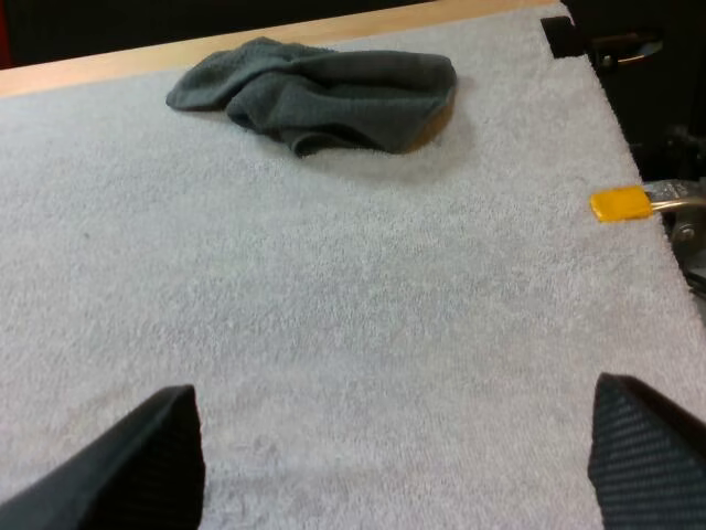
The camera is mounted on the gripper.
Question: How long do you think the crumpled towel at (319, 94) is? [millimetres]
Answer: It comes to about 228 mm.

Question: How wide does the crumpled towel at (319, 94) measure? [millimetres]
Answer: It's about 78 mm across.

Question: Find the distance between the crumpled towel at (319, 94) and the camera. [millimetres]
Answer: About 485 mm.

